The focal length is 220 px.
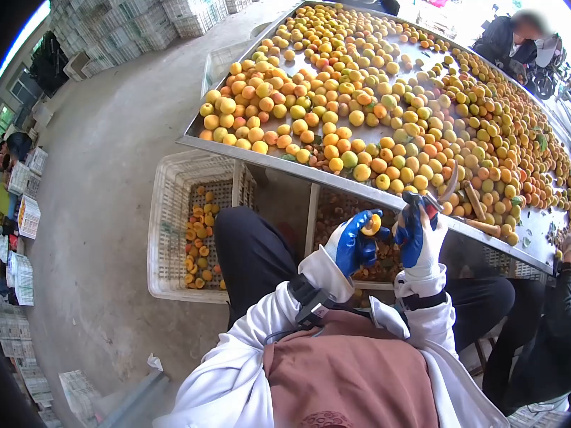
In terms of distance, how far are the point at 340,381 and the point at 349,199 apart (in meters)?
0.75

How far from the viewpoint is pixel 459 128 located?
474 millimetres

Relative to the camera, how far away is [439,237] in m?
0.28

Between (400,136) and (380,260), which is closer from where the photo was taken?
(400,136)

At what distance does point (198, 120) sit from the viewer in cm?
56.7

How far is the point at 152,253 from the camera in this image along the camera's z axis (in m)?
0.67

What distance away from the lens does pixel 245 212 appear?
0.43 metres

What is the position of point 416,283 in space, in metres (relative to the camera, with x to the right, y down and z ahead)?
(0.213, 0.116, 0.300)

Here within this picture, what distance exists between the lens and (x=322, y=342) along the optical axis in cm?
26.4

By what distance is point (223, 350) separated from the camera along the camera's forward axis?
0.935 feet

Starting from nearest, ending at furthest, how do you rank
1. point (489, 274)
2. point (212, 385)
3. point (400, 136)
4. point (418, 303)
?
point (212, 385) < point (418, 303) < point (400, 136) < point (489, 274)

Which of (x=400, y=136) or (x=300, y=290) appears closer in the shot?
(x=300, y=290)

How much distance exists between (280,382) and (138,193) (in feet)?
3.83

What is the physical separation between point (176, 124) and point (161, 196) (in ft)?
2.05

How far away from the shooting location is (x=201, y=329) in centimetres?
82.1

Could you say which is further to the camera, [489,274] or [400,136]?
[489,274]

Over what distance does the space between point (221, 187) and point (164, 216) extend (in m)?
0.31

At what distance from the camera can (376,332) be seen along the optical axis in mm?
346

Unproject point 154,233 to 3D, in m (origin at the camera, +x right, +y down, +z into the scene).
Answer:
(-0.475, 0.070, 0.691)

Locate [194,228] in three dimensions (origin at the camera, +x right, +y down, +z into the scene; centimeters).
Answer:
(-40.3, 6.3, 91.1)

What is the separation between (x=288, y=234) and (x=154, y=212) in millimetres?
545

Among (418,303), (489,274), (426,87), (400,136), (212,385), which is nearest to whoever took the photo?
(212,385)

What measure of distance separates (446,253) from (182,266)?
4.244 feet
